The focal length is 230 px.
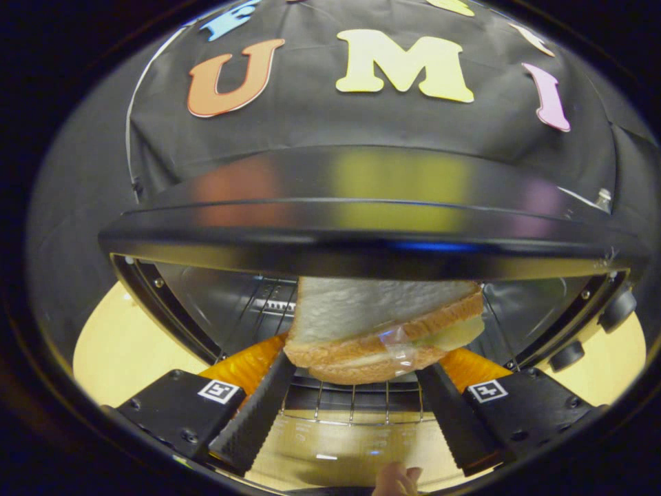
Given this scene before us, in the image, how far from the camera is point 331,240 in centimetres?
5.5

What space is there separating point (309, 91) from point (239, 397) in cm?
59.1

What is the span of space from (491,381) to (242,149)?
61.4cm

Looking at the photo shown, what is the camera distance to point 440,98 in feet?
1.186

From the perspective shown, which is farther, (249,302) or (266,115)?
(266,115)

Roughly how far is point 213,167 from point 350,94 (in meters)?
0.395

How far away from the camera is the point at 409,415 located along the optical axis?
12.4cm

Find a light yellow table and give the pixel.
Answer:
[117,344]

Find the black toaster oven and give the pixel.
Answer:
(365, 207)

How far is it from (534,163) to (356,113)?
501 mm

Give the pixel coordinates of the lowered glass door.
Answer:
(337, 448)

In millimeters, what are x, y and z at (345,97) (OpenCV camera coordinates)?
(20, -391, 401)

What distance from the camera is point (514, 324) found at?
0.115 m

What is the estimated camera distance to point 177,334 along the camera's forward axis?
0.348 ft

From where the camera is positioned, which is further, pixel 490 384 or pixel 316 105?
pixel 316 105

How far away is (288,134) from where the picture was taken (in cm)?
45.6

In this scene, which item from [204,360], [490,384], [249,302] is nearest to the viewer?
[490,384]

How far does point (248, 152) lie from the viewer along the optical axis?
484mm

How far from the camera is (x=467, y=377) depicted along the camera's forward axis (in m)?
0.075

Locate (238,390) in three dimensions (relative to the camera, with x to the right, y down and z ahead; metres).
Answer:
(-0.040, 0.065, 0.069)
